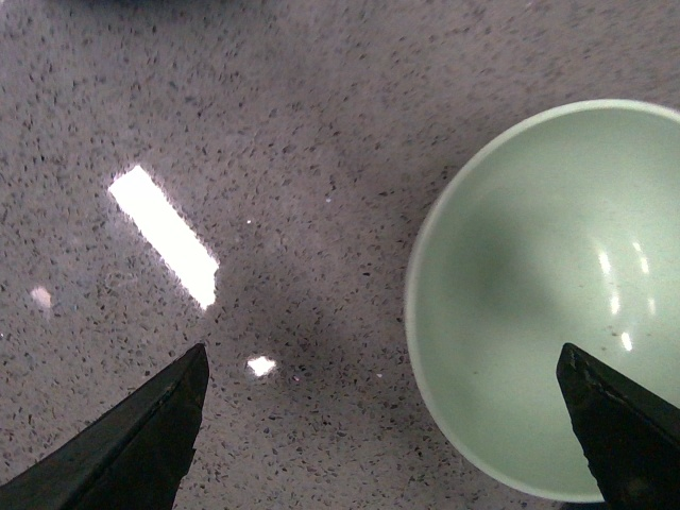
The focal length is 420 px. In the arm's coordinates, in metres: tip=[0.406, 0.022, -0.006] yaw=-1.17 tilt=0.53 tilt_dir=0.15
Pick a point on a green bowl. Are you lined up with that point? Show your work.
Green bowl: pixel (546, 249)
Spot straight below the gripper: (331, 311)
Error right in the image ≈ 0.092 m
Error up in the image ≈ 0.027 m
Image right, in the arm's axes = (cos(yaw), sin(yaw)) = (cos(-1.17), sin(-1.17)) = (0.390, -0.921)
Image up, in the arm's axes = (-sin(yaw), cos(yaw)) = (0.921, 0.390)
Move = error right × image right + error up × image up = 0.092 × (0.390, -0.921) + 0.027 × (0.921, 0.390) = (0.061, -0.074) m
Target = tip + move = (0.406, 0.022) + (0.061, -0.074) = (0.467, -0.052) m
Distance to move = √(0.061² + (-0.074)²) = 0.096 m
Lined up (within 0.02 m)? 0.096 ≥ 0.02, so no
